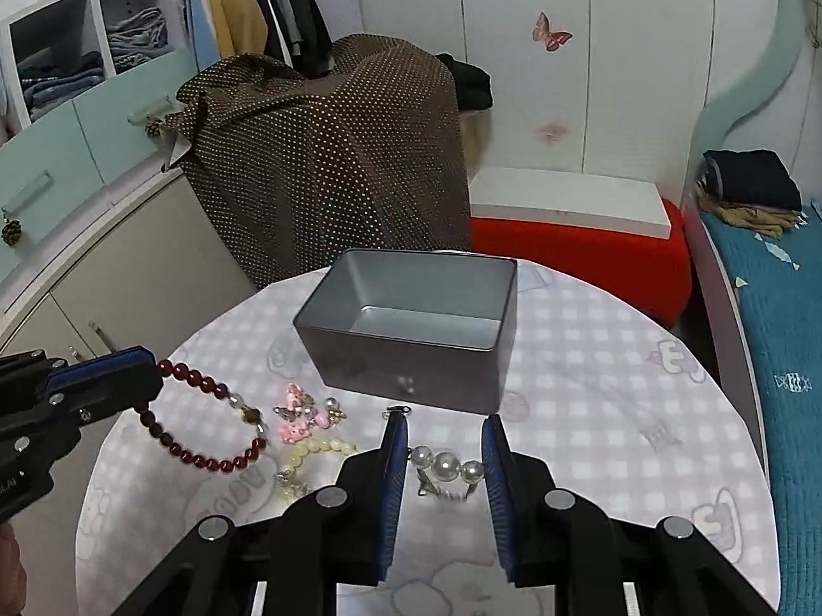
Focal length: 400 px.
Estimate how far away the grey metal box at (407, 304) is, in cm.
31.1
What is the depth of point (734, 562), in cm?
16.0
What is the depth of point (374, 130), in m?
0.66
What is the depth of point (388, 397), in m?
0.29
